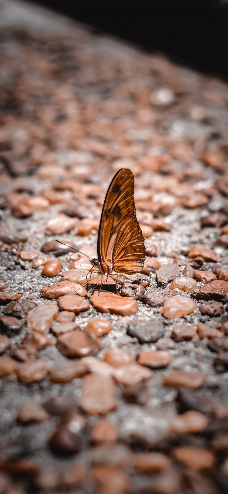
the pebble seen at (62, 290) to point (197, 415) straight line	7 cm
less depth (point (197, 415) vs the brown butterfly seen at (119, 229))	point (197, 415)
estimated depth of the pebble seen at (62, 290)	15 cm
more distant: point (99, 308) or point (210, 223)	point (210, 223)
